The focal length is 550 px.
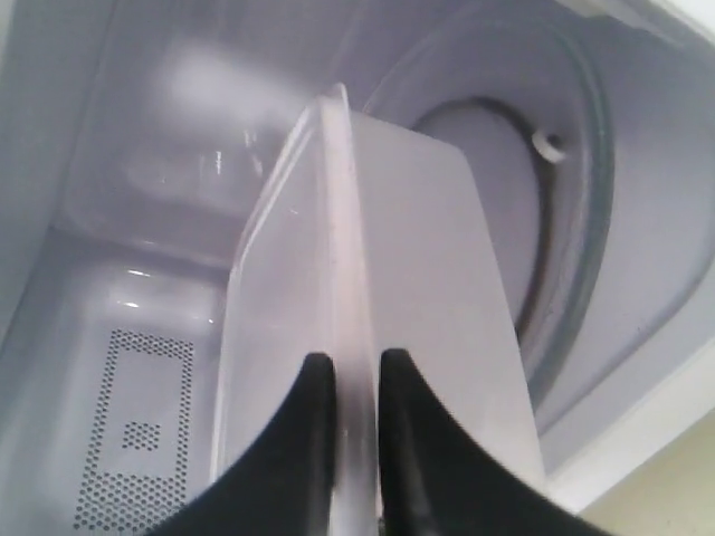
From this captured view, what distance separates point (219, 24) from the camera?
13.21 inches

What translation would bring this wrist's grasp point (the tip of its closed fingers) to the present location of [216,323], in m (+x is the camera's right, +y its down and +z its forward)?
(-0.101, 0.025, 0.280)

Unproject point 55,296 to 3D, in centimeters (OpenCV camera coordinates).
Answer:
(-18.3, 3.2, 33.9)

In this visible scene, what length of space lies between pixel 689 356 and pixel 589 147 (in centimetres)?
7.9

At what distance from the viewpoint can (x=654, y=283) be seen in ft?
0.536

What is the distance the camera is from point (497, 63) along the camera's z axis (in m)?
0.247

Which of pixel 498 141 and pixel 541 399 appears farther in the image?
pixel 498 141

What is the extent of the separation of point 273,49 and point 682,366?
29.1 cm

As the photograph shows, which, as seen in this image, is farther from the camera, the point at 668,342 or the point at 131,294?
the point at 131,294

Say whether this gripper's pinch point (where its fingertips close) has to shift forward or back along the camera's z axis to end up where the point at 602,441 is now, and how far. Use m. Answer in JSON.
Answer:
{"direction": "forward", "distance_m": 0.047}

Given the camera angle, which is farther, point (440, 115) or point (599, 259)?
point (440, 115)

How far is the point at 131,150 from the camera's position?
1.213 ft

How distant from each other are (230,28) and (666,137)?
26.1cm

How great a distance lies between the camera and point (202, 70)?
1.160ft

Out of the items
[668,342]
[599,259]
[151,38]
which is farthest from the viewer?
[151,38]

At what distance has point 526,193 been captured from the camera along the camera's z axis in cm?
22.0

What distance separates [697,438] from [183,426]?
26.0 centimetres

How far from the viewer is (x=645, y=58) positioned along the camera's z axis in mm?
172

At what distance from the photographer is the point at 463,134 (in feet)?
0.884

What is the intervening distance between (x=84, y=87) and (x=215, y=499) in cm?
32.1

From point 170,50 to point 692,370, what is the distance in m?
0.318

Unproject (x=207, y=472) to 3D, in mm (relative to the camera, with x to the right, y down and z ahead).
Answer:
(-84, 129, 313)

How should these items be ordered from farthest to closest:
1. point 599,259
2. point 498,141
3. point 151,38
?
1. point 151,38
2. point 498,141
3. point 599,259

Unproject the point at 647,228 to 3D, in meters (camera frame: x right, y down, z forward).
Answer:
(0.089, -0.005, 0.169)

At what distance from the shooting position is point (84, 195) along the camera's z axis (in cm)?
37.1

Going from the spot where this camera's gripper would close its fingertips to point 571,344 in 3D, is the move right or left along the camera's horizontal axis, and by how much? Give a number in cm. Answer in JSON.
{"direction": "right", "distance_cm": 7.1}

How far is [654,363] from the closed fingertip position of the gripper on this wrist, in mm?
93
